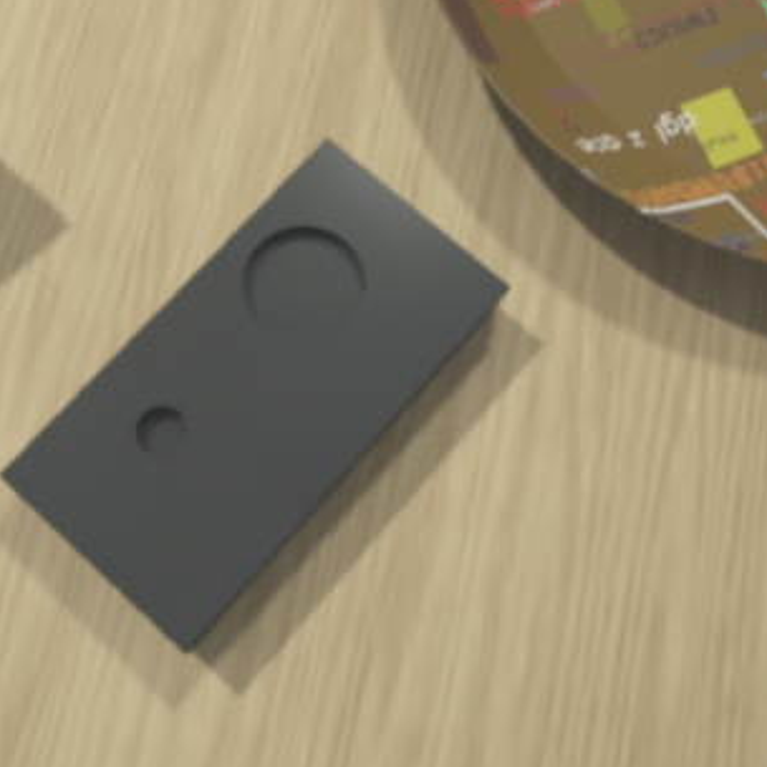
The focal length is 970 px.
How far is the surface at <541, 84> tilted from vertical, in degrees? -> 58°
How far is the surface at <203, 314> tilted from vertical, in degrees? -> 90°
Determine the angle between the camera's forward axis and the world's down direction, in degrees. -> 14°
